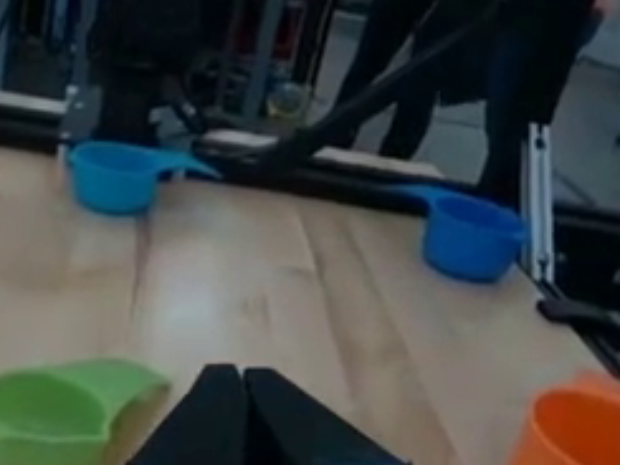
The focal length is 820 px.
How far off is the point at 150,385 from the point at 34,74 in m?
3.269

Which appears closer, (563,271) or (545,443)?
(545,443)

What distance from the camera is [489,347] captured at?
1.937ft

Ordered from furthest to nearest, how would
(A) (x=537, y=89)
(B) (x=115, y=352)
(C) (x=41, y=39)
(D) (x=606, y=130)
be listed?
(D) (x=606, y=130) → (C) (x=41, y=39) → (A) (x=537, y=89) → (B) (x=115, y=352)

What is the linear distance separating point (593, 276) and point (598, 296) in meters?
0.023

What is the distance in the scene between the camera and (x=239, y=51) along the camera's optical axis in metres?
3.669

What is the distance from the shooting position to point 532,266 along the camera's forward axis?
0.746m

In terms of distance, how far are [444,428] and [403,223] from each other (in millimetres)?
335

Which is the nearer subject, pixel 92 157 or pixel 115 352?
pixel 115 352

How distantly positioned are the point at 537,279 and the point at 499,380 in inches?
8.19

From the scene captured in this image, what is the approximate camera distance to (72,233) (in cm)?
59.6

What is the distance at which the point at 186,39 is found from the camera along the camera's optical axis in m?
0.710

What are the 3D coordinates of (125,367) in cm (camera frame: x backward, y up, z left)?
(-42.2, -7.2, 9.8)

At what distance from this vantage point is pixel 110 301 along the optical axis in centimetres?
51.7

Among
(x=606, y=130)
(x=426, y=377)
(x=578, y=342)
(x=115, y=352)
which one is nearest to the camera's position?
(x=115, y=352)

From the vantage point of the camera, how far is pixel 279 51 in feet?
12.688

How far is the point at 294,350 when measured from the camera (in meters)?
0.521

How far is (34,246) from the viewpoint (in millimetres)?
563

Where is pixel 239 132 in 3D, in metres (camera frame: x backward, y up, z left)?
(-0.896, 0.108, 0.079)

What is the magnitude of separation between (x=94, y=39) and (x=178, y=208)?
17.0cm

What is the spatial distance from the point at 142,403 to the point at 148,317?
97mm

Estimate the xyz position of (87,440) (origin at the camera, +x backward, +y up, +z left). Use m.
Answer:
(-0.339, -0.090, 0.096)

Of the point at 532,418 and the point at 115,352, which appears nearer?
the point at 532,418
